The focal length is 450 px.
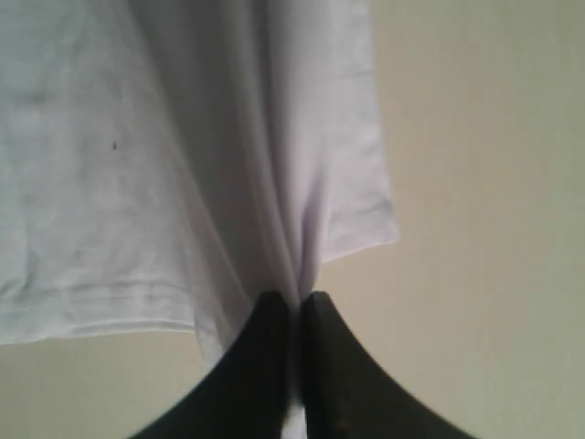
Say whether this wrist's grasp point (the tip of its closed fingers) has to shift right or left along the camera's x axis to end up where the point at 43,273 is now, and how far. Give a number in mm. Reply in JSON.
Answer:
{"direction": "left", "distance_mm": 121}

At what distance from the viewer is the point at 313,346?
8.9 centimetres

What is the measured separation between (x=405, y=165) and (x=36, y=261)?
20.9 centimetres

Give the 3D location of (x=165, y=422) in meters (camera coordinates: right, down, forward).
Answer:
(-0.017, 0.031, 0.064)

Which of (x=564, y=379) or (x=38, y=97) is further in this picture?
(x=564, y=379)

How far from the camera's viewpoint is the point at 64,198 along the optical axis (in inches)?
8.58

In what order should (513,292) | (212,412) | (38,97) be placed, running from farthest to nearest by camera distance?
(513,292) > (38,97) > (212,412)

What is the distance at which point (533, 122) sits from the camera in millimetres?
305

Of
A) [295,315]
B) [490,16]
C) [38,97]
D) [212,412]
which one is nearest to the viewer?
[212,412]

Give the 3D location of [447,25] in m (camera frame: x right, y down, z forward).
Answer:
(0.093, -0.105, 0.270)

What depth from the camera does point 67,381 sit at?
23.6cm

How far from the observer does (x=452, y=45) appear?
0.27 m

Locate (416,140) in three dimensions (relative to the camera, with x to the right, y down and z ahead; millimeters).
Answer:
(77, -38, 278)

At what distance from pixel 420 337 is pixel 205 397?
265mm

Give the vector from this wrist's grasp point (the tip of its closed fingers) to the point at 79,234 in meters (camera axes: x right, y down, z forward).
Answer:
(-0.105, -0.018, 0.101)

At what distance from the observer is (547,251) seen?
0.33 meters

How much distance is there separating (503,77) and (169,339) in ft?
0.84

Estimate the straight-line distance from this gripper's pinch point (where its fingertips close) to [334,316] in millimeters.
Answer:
22

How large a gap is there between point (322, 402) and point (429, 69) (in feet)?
0.79

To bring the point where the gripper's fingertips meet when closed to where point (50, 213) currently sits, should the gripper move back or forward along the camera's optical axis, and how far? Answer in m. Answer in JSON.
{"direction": "forward", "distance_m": 0.098}

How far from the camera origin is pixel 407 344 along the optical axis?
1.000 ft

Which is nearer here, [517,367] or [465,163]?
[465,163]

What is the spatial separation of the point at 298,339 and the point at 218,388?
0.03 meters

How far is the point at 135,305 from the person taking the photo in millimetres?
232

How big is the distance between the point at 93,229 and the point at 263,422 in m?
0.18

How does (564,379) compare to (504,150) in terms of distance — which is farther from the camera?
(564,379)

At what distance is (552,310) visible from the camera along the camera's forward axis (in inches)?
13.53
